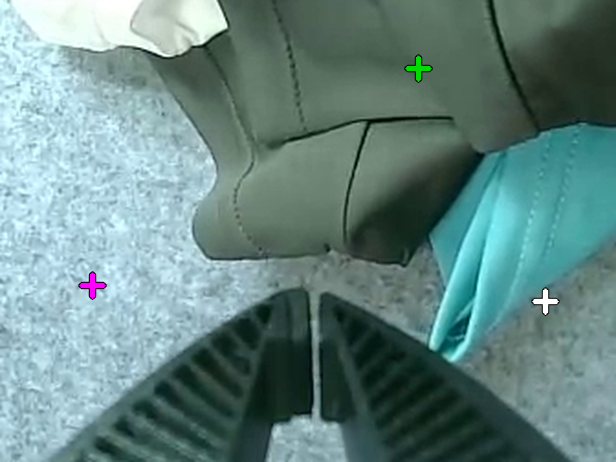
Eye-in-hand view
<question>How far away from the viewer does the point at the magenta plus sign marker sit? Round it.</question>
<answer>26 cm</answer>
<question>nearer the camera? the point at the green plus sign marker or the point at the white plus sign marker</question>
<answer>The point at the green plus sign marker</answer>
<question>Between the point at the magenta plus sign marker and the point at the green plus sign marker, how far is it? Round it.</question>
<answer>13 cm</answer>
